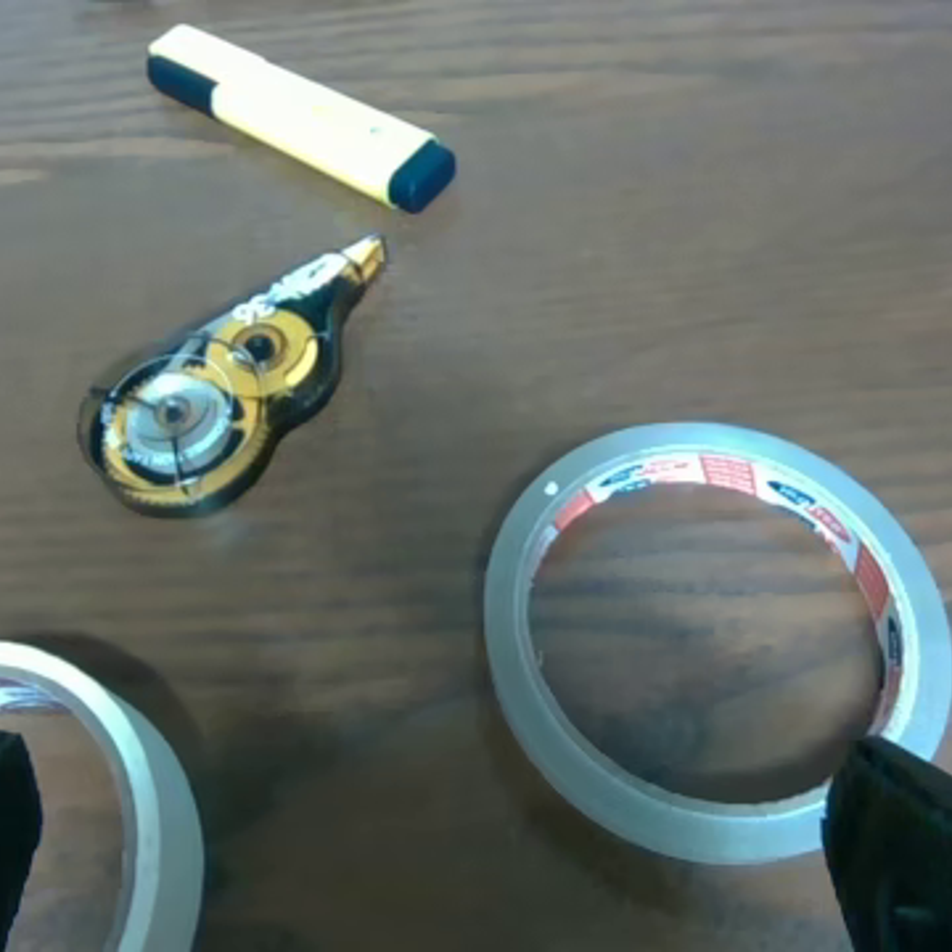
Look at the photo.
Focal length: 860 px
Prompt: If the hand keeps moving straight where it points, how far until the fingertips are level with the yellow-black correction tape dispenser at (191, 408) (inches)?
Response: 5.1 in

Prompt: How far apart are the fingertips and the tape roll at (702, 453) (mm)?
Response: 130 mm

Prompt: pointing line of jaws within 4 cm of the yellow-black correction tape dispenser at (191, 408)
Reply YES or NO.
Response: NO

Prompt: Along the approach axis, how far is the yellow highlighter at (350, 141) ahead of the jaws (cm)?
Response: 20.5 cm

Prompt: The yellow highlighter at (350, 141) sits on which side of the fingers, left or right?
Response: Left

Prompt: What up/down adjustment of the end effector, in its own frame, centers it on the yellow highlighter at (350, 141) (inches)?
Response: Up 1.9 in

